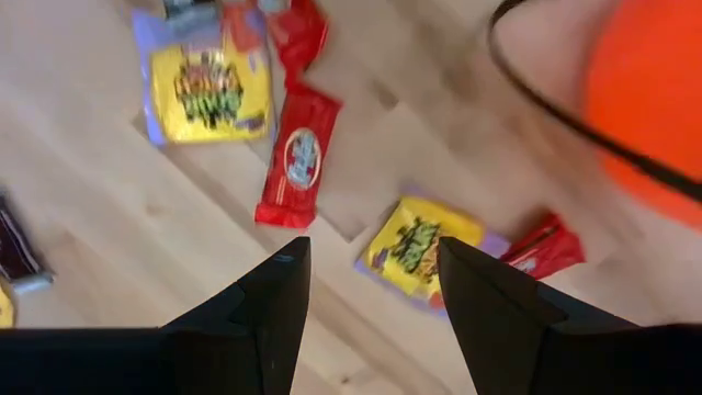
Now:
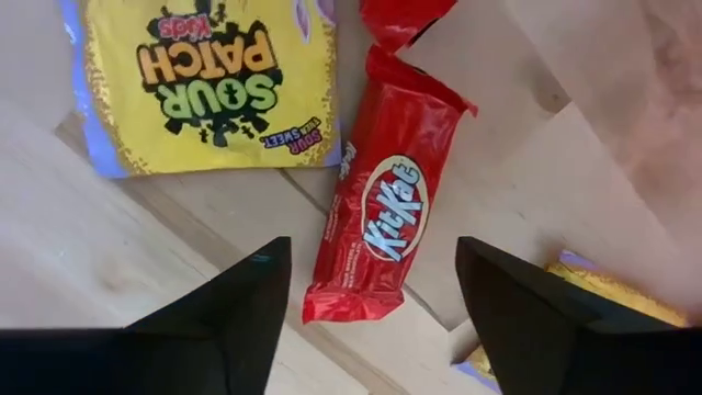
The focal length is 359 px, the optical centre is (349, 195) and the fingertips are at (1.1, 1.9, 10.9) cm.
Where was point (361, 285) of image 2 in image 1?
[286, 204]
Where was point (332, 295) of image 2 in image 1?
[271, 209]
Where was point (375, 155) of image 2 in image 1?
[290, 128]
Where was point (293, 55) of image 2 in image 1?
[248, 81]
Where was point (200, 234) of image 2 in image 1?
[202, 177]
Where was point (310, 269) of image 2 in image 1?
[260, 195]
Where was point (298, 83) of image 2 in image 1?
[251, 95]
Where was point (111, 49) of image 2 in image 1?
[162, 80]
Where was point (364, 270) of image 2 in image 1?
[288, 195]
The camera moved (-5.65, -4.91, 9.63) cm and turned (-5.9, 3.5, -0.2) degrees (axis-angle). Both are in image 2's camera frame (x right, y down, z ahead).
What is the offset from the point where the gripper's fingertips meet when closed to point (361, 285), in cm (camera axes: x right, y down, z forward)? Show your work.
Same point in image 1: (286, 204)
Lens distortion: small
Without the rotation = (286, 204) rotated by (5.9, -3.5, 0.2) degrees = (263, 167)
Disparity in y = 167 - 285 = -118 px
Pixels from centre = 167 - 195 = -28 px
Depth = (focal length * move down - pixels from centre * move ahead) / disparity = (359 * (-4.91) - (-28) * 9.63) / (-118) = (-1762.69 - (-269.64)) / (-118) = -1493.05 / (-118) = 12.7 cm
Right of the camera = (x - centre x) * depth / focal length = (361 - 349) * 12.7 / 359 = 0.4 cm
Down from the camera = (y - centre y) * depth / focal length = (285 - 195) * 12.7 / 359 = 3.2 cm
From the fingertips = (right, down, depth) - fingertips = (0.4, 3.2, 12.7) - (1.1, 1.9, 10.9) = (-0.7, 1.3, 1.8) cm
Between the fingers? no
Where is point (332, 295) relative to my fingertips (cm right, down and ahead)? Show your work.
Same point in image 1: (271, 209)
Lens distortion: small
Without the rotation = (271, 209) rotated by (5.9, -3.5, 0.2) degrees = (248, 172)
Disparity in y = 172 - 295 = -123 px
Pixels from centre = 172 - 195 = -23 px
Depth = (focal length * move down - pixels from centre * move ahead) / disparity = (359 * (-4.91) - (-23) * 9.63) / (-123) = (-1762.69 - (-221.49)) / (-123) = -1541.2 / (-123) = 12.5 cm
Right of the camera = (x - centre x) * depth / focal length = (332 - 349) * 12.5 / 359 = -0.6 cm
Down from the camera = (y - centre y) * depth / focal length = (295 - 195) * 12.5 / 359 = 3.5 cm
From the fingertips = (right, down, depth) - fingertips = (-0.6, 3.5, 12.5) - (1.1, 1.9, 10.9) = (-1.7, 1.6, 1.6) cm
Between the fingers? no
